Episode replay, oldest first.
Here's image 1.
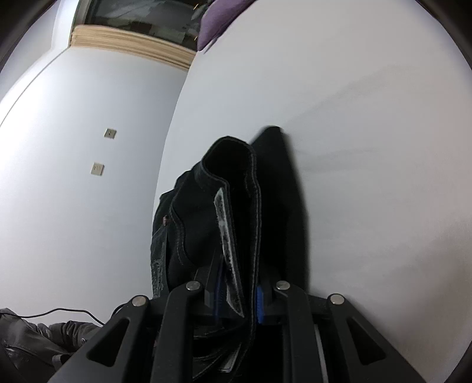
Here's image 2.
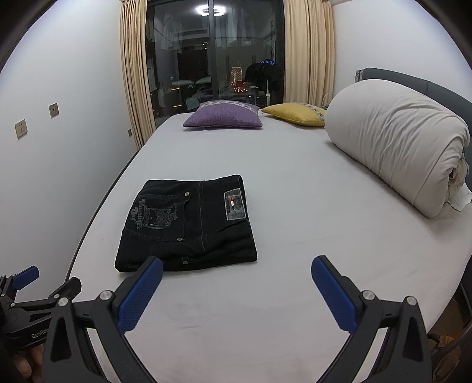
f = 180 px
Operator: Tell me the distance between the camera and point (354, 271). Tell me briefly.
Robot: Somewhere near 26.9cm.
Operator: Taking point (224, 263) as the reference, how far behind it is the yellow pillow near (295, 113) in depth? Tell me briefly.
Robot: By about 69.8cm.
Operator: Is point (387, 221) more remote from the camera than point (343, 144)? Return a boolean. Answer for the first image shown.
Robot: False
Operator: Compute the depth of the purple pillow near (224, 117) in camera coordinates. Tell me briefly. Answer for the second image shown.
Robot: Looks like 88.7cm.
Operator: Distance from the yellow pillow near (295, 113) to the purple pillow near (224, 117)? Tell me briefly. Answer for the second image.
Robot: 46.2cm
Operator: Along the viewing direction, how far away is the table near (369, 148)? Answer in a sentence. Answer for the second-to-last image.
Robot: I'd say 9.1cm.
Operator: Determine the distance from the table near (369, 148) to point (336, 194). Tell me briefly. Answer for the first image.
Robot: Looks like 4.0cm.
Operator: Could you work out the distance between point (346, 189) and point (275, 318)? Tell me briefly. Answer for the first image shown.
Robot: Straight line: 8.9cm.
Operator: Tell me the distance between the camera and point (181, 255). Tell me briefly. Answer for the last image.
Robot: Maybe 29.0cm.
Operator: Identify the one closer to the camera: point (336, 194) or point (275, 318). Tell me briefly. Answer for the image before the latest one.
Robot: Point (275, 318), it seems.
